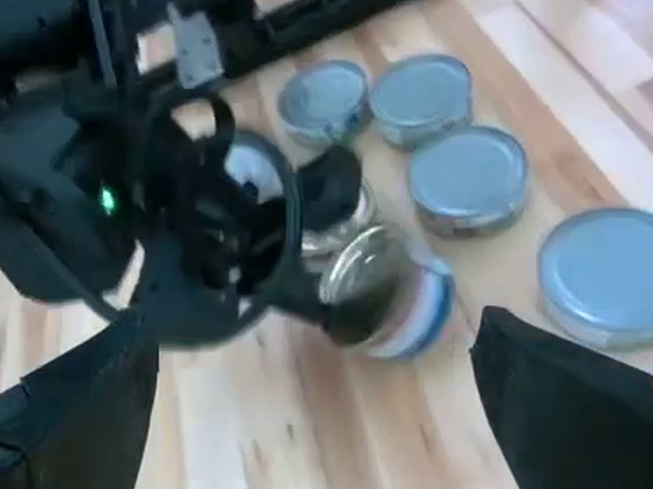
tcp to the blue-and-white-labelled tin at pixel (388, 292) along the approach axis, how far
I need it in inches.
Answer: 8.4 in.
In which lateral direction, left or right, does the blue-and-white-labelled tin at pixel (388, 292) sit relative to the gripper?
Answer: Right.
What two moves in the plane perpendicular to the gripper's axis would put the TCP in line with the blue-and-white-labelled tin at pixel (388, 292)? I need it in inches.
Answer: Right 2.6 in, down 3.6 in.
